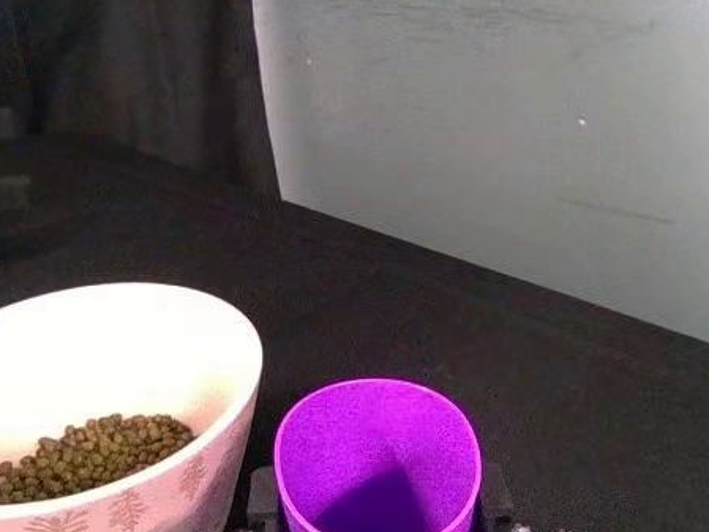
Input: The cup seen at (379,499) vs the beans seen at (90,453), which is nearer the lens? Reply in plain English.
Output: The closer one is the cup.
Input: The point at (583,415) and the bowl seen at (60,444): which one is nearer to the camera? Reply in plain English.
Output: That would be the bowl seen at (60,444).
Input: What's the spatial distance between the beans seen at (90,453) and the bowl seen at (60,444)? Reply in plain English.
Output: Just about 0.015 metres.
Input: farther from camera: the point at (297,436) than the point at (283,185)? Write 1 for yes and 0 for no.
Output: 0
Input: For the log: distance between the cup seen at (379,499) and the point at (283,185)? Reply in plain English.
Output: Approximately 0.871 metres.
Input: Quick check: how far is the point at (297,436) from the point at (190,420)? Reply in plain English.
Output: I'd say 0.136 metres.
